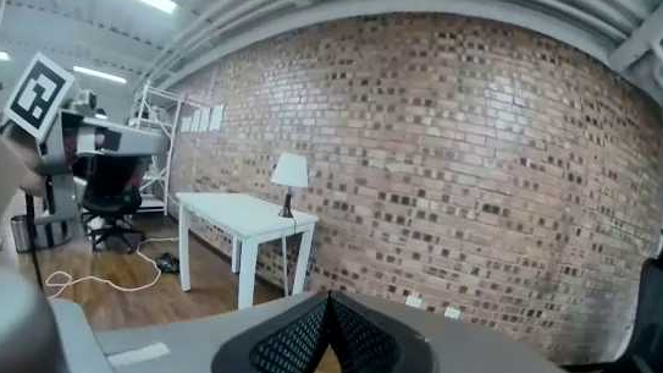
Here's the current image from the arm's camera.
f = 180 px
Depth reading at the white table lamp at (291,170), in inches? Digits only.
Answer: 39.6
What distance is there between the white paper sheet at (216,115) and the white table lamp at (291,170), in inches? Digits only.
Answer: 61.7
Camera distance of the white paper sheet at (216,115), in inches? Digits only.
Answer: 70.8
